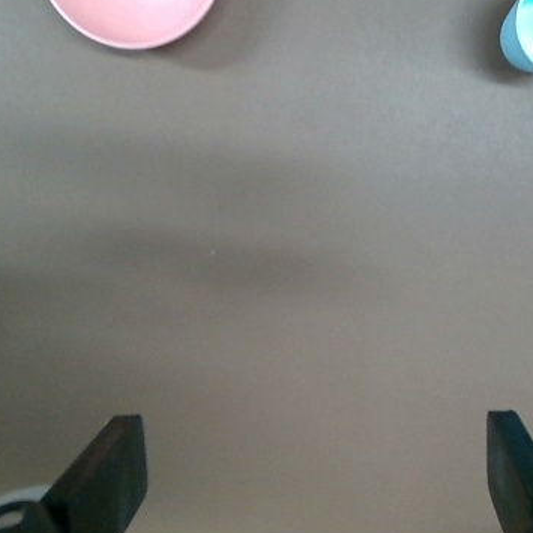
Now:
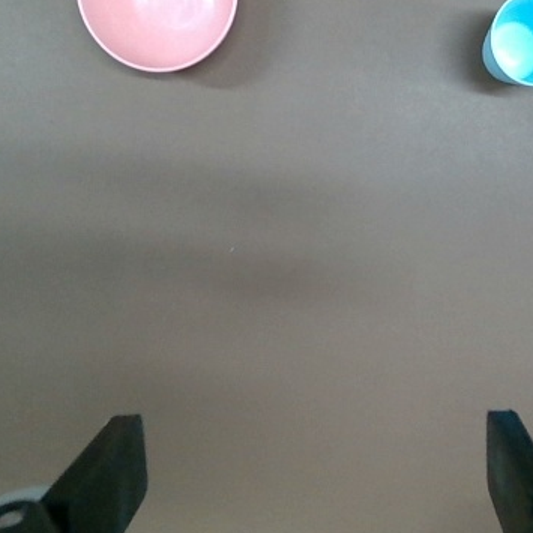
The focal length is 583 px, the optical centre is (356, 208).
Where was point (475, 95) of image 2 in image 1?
[490, 84]
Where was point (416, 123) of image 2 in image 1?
[424, 115]
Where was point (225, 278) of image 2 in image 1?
[205, 284]
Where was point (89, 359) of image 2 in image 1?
[50, 372]
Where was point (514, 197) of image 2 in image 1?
[530, 200]
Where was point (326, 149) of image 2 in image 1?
[321, 141]
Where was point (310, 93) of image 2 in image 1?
[304, 78]
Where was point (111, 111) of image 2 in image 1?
[77, 93]
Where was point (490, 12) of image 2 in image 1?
out of view
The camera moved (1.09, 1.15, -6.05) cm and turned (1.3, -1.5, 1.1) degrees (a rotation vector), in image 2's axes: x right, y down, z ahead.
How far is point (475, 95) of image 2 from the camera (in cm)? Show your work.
Match in image 1: (490, 84)
Lens distortion: small
With the camera's turn undone = (490, 84) rotated by (-1.3, 1.5, -1.1) degrees = (503, 94)
Disparity in x = 503 - 475 = 28 px
Pixels from centre = 503 - 356 = 147 px
Depth = (focal length · move right - pixels from centre · move ahead) / disparity = (583 · 1.09 - 147 · (-6.05)) / 28 = (635.47 - (-889.35)) / 28 = 1524.82 / 28 = 54.5 cm
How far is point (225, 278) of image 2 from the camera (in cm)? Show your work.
Match in image 1: (205, 284)
Lens distortion: small
With the camera's turn undone = (205, 284) rotated by (-1.3, 1.5, -1.1) degrees = (222, 300)
Disparity in y = 300 - 278 = 22 px
Pixels from centre = 300 - 208 = 92 px
Depth = (focal length · move down - pixels from centre · move ahead) / disparity = (583 · 1.15 - 92 · (-6.05)) / 22 = (670.45 - (-556.6)) / 22 = 1227.05 / 22 = 55.8 cm
